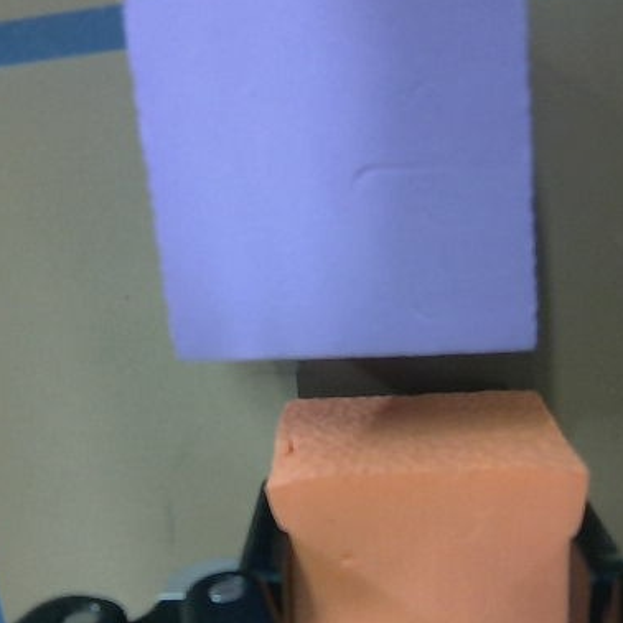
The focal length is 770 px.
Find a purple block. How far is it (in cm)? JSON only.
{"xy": [345, 155], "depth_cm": 12.1}
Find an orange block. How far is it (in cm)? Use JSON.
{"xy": [427, 534], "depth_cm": 13.2}
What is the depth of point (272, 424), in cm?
19.6
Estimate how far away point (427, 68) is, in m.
0.117
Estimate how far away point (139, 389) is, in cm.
19.7
